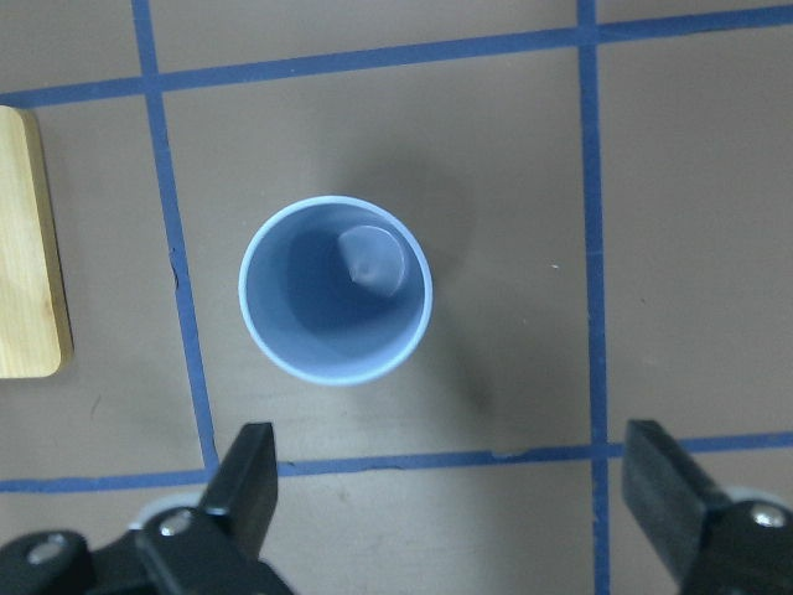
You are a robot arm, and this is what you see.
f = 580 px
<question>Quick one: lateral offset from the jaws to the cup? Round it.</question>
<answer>My estimate is 6 cm to the left.</answer>
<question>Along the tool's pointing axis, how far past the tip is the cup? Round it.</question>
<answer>The cup: 18 cm.</answer>
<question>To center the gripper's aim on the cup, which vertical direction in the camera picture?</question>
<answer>Camera frame says up.</answer>
